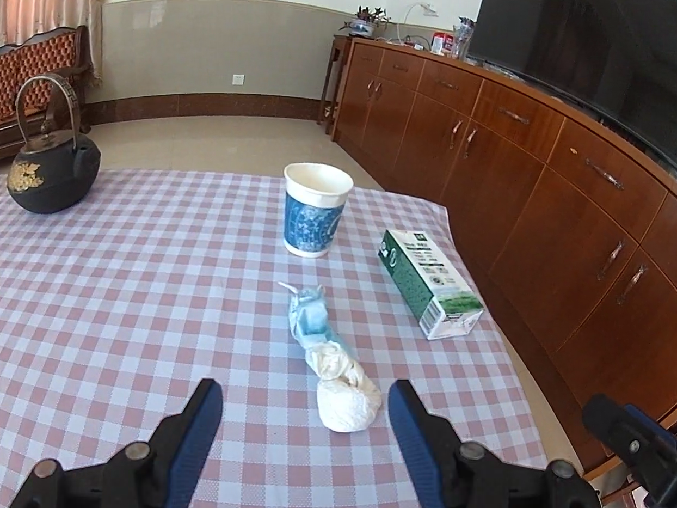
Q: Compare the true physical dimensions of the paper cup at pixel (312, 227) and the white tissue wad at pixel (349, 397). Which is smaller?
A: the white tissue wad
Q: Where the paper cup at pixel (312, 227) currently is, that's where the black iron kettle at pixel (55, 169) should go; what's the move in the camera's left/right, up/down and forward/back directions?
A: 31.4 cm to the right / 9.1 cm down / 1.5 cm forward
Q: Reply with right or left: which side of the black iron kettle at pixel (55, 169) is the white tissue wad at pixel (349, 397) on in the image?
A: right
